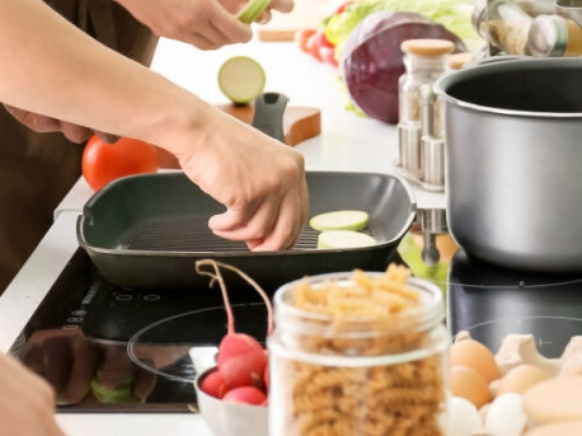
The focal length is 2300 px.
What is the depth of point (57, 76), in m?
1.682
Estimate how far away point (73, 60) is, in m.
1.686
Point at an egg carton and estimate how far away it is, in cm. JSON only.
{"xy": [488, 425], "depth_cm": 158.1}
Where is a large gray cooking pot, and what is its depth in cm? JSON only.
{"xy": [569, 163], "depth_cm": 186.4}
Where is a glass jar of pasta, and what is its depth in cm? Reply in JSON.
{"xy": [357, 425], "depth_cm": 143.0}
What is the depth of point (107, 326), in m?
1.872
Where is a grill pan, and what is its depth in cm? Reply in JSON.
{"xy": [182, 235], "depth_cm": 206.6}
